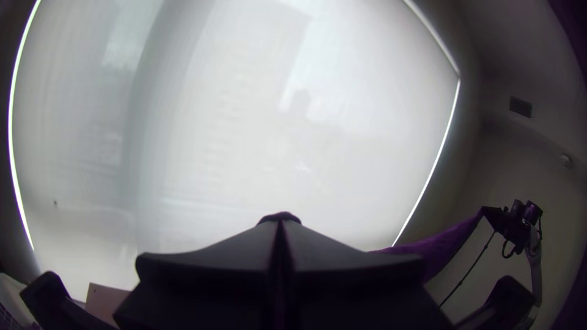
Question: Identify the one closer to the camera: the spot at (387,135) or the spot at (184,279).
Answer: Between the spot at (387,135) and the spot at (184,279), the one closer to the camera is the spot at (184,279).

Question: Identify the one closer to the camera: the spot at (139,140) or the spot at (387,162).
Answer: Between the spot at (139,140) and the spot at (387,162), the one closer to the camera is the spot at (139,140).

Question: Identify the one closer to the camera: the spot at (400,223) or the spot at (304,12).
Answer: Between the spot at (400,223) and the spot at (304,12), the one closer to the camera is the spot at (304,12).

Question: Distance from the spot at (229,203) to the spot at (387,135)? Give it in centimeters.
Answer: The estimated distance from the spot at (229,203) to the spot at (387,135) is 62.9 centimetres.

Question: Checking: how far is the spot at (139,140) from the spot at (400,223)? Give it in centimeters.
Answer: From the spot at (139,140) to the spot at (400,223) it is 128.4 centimetres.

